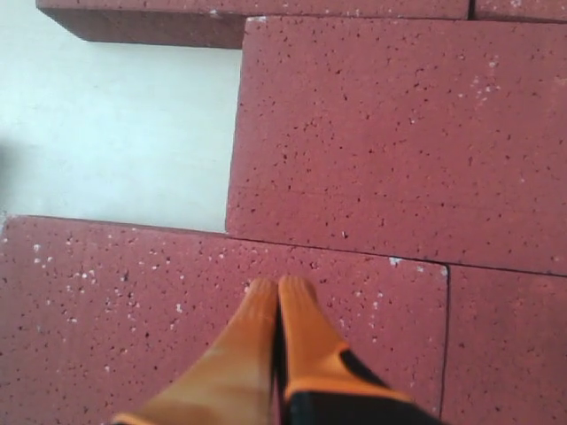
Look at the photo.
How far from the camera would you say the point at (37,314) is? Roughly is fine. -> approximately 23 centimeters
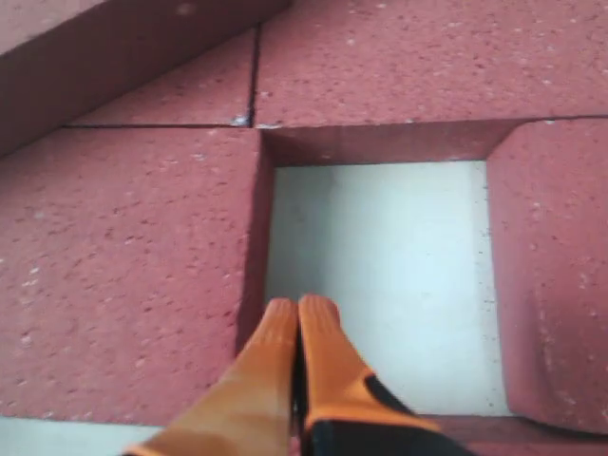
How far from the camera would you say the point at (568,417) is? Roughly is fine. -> approximately 16 centimeters
